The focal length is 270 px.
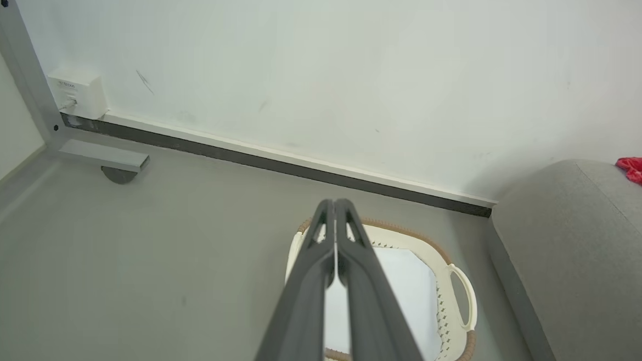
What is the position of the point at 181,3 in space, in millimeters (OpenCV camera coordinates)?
(-259, -330, 500)

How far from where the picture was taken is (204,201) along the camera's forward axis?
0.626 m

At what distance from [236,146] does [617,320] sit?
805 millimetres

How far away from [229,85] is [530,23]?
2.026 feet

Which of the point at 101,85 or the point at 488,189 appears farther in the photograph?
the point at 488,189

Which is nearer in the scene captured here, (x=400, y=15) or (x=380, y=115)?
(x=400, y=15)

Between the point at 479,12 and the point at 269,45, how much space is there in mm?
401

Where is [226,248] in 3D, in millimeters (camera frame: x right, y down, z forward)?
(-195, 141, 554)

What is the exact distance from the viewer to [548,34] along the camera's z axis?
494 millimetres

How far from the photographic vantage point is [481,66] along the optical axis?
544mm

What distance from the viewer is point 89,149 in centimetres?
55.5

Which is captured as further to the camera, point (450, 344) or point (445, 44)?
point (445, 44)

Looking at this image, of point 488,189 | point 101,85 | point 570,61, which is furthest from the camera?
point 488,189

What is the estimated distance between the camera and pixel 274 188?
70.9 cm

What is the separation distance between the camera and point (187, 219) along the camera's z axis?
58.1cm

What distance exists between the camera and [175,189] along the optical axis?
629 mm

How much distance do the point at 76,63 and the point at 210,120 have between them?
11.77 inches

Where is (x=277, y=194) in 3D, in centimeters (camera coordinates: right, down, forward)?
(-11.1, 3.7, 69.8)

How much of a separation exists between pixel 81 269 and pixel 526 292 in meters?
0.848

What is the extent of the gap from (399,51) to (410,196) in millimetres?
415

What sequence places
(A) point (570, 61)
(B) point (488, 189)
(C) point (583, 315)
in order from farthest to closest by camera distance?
(B) point (488, 189), (A) point (570, 61), (C) point (583, 315)

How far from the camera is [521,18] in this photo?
48.1cm

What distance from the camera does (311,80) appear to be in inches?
23.06
